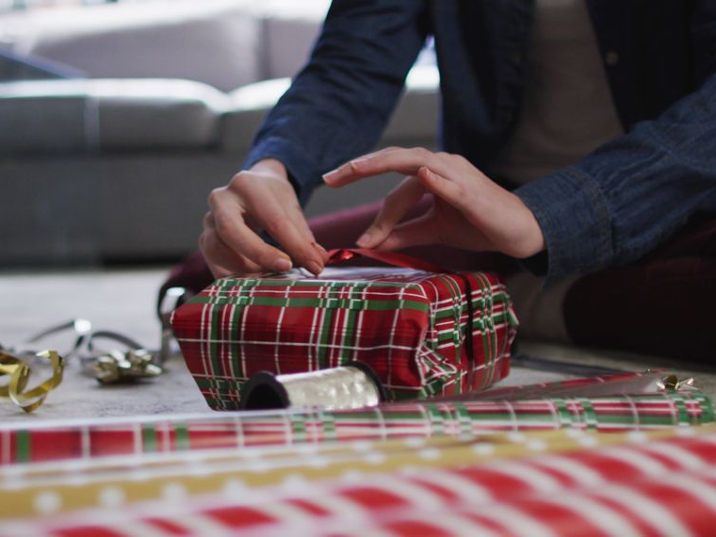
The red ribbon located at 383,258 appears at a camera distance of 104.9 cm.
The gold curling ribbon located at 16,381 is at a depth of 105.4 cm.
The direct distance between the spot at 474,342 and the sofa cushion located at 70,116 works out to 177.6 cm.
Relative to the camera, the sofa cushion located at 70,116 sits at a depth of 263.1 cm.
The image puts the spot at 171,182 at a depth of 274.6 cm.
